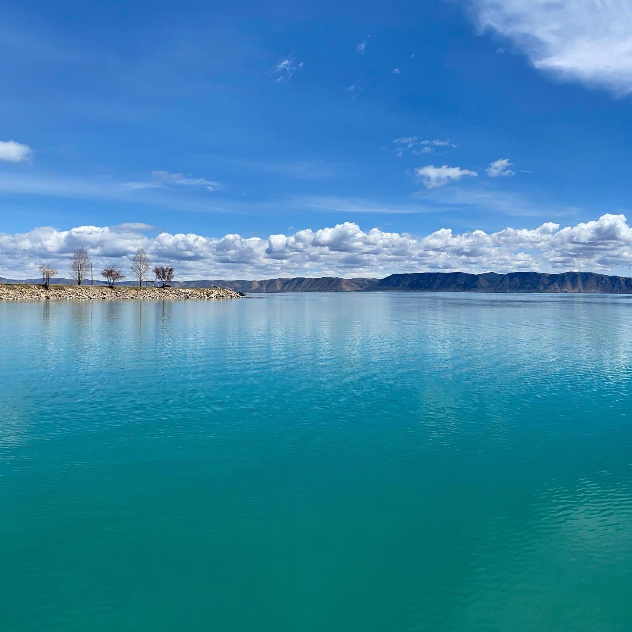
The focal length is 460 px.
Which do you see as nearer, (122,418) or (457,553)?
(457,553)

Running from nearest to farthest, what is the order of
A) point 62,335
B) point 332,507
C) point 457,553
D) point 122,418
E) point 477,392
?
point 457,553
point 332,507
point 122,418
point 477,392
point 62,335

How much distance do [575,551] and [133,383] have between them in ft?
85.4

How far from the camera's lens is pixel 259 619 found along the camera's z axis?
34.1 ft

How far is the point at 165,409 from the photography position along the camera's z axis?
24797mm

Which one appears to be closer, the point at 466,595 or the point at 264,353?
the point at 466,595

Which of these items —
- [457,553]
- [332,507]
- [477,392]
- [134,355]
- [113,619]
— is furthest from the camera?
[134,355]

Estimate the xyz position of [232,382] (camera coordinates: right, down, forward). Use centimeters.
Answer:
(-568, 448, 3139)

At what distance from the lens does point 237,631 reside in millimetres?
10016

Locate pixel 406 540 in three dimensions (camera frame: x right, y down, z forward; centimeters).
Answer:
(258, 644, 1324)

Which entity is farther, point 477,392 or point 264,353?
point 264,353

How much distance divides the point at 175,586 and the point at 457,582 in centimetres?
698

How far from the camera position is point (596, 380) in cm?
3334

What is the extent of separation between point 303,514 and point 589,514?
9.20 meters

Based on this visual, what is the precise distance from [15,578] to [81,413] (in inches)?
528

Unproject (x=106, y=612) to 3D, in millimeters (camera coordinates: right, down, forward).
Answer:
(-4735, 6708, 10445)

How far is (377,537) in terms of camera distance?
13391 millimetres

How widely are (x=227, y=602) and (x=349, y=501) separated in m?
5.57

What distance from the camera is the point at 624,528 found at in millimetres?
14078

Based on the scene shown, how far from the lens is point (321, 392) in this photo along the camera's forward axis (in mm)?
28859

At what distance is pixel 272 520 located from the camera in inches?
561

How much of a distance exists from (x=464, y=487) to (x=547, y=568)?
4.43 meters

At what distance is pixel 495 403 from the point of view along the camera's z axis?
26688 millimetres
